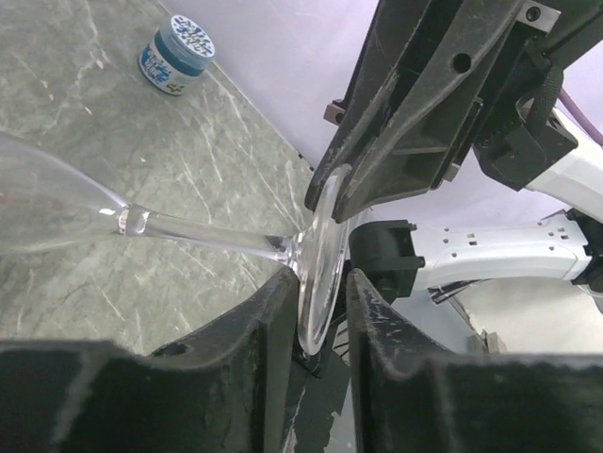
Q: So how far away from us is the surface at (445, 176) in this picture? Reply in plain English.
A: From the lens, the surface at (445, 176) is about 20.3 centimetres away.
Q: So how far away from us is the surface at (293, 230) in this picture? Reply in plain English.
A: From the lens, the surface at (293, 230) is about 56.3 centimetres away.
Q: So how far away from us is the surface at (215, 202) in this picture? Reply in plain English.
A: From the lens, the surface at (215, 202) is about 48.1 centimetres away.
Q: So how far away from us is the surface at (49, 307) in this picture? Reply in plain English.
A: From the lens, the surface at (49, 307) is about 30.7 centimetres away.
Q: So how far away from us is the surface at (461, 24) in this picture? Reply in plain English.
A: From the lens, the surface at (461, 24) is about 15.6 centimetres away.
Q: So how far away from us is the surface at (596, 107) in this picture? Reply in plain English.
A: From the lens, the surface at (596, 107) is about 55.0 centimetres away.
